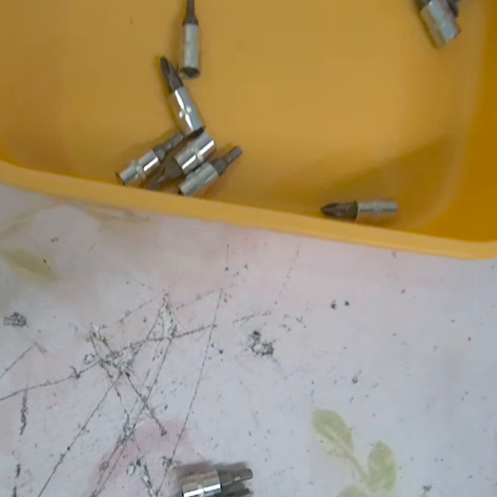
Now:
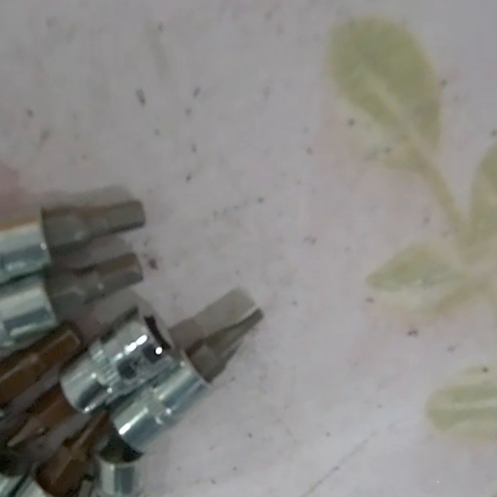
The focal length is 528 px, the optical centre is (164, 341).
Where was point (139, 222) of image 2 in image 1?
[250, 476]
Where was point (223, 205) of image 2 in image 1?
[278, 470]
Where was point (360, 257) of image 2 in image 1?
[330, 489]
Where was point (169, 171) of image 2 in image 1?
[259, 458]
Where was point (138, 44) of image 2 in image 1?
[249, 417]
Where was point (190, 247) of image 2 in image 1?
[266, 486]
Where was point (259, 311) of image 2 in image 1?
out of view
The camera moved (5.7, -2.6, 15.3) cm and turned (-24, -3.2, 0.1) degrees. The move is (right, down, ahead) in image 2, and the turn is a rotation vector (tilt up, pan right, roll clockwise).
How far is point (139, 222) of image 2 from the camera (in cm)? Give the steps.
Match in image 1: (250, 476)
Lens distortion: small, but non-square pixels can throw off triangulation
Estimated depth ≈ 8.7 cm
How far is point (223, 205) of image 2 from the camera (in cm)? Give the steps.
Match in image 1: (278, 470)
Lens distortion: small, but non-square pixels can throw off triangulation
Estimated depth ≈ 9.2 cm
